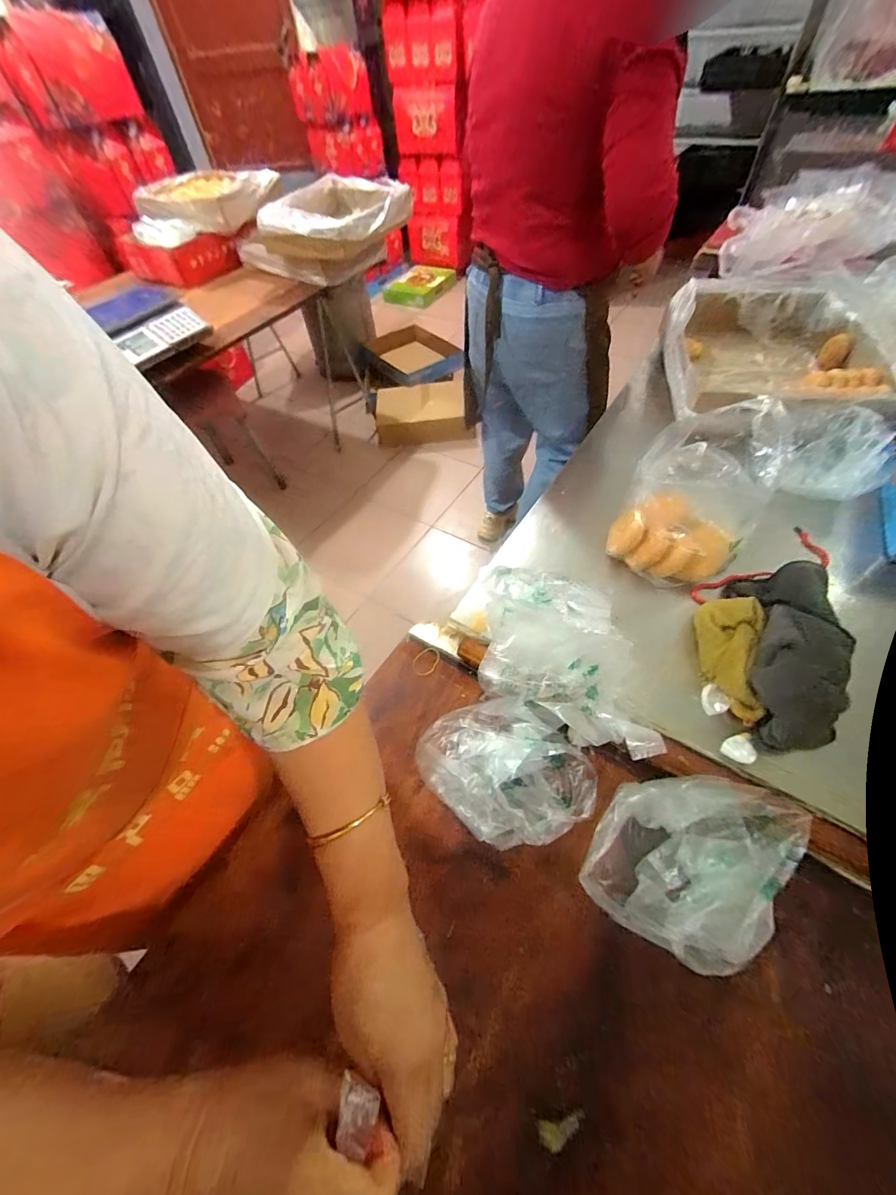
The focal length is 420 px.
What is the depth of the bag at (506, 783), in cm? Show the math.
Endpoints: (448, 713), (564, 835)
Real size: about 19.3 cm
Size in the image = sqrt((564 - 448)^2 + (835 - 713)^2) = 168 px
Distance = focal length * real size / size in the image = 420 * 19.3 / 168 = 48.2 cm
